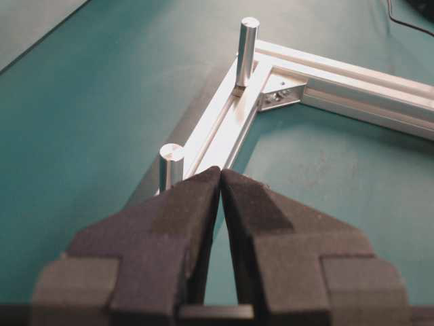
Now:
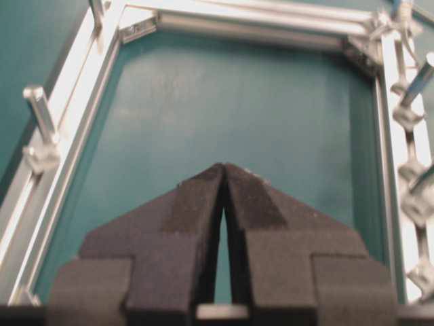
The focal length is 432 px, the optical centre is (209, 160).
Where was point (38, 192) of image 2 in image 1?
hidden
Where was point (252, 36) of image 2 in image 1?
[418, 130]
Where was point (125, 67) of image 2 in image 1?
[260, 140]
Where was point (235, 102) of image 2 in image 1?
[399, 207]
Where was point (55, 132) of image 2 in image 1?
hidden
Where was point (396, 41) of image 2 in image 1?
out of view
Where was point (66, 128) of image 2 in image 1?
hidden
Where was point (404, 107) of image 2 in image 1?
out of view
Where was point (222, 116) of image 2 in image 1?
[382, 223]
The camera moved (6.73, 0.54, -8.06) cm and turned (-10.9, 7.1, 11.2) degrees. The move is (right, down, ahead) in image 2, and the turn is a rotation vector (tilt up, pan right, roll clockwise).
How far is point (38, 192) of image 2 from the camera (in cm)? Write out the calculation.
In image 1: hidden, so can't triangulate
Depth by eye ≈ 30.1 cm
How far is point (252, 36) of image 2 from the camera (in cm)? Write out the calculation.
In image 1: (418, 130)
Lens distortion: small
With the camera's turn undone = (418, 130) rotated by (10.9, -7.1, -11.2) degrees = (345, 14)
Disparity in x = 345 - 252 = 93 px
Pixels from centre = 345 - 209 = 136 px
Depth = (focal length * move right - pixels from centre * move ahead) / disparity = (432 * 6.73 - 136 * (-8.06)) / 93 = (2907.36 - (-1096.16)) / 93 = 4003.52 / 93 = 43.0 cm
